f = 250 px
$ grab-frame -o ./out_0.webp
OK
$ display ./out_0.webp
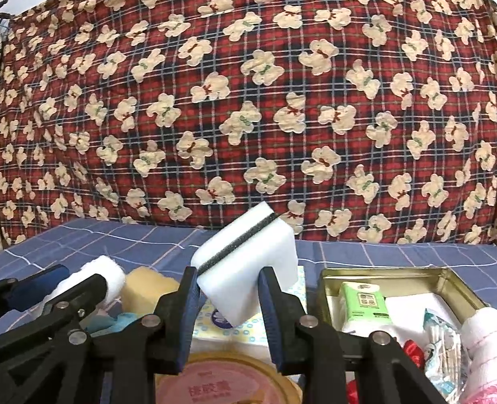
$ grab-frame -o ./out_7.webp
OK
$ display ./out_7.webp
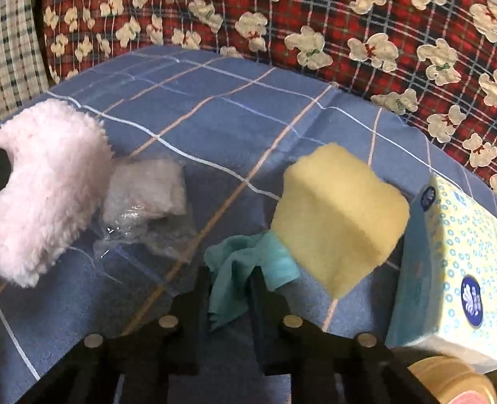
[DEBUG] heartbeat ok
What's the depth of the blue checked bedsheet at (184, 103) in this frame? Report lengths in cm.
Approximately 24.0 cm.
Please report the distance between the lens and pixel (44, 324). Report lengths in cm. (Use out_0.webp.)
Approximately 6.7 cm.
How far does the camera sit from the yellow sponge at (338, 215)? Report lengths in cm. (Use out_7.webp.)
Approximately 10.7 cm.
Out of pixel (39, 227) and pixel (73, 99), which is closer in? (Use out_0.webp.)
Pixel (73, 99).
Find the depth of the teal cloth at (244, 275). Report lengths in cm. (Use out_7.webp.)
Approximately 11.5 cm.
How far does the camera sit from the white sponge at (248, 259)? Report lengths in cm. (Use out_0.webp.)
Approximately 11.2 cm.
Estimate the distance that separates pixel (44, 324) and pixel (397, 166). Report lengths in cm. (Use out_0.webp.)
Approximately 55.2 cm.
